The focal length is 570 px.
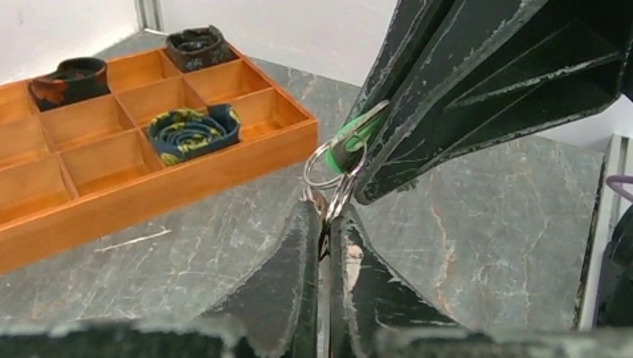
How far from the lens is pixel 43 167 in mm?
581

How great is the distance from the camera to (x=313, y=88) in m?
0.79

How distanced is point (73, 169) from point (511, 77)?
544mm

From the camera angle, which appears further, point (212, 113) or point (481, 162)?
point (481, 162)

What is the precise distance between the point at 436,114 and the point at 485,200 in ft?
1.58

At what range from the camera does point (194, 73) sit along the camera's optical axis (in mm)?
707

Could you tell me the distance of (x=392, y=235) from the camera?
1.852 ft

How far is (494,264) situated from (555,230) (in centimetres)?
8.8

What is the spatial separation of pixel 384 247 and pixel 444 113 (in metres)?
0.41

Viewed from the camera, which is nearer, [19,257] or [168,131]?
[19,257]

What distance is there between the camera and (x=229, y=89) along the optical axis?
0.73 metres

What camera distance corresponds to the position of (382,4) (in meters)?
0.74

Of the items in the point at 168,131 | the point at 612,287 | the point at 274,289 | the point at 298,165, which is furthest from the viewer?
the point at 298,165

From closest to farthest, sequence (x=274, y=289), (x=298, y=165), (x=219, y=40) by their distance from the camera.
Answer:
(x=274, y=289) → (x=298, y=165) → (x=219, y=40)

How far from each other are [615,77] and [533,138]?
584 mm

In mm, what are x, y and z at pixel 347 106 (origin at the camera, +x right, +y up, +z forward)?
(41, 96, 751)

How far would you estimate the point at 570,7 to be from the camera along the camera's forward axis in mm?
137

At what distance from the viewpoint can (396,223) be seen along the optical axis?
57.8 centimetres

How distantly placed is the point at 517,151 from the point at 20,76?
658mm

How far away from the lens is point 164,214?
582mm

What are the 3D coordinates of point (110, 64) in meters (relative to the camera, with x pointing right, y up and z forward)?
(-0.262, 0.147, 0.729)

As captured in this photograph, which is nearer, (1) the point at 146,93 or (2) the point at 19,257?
(2) the point at 19,257

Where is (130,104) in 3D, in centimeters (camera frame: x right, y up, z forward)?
(-22.0, 8.9, 68.1)
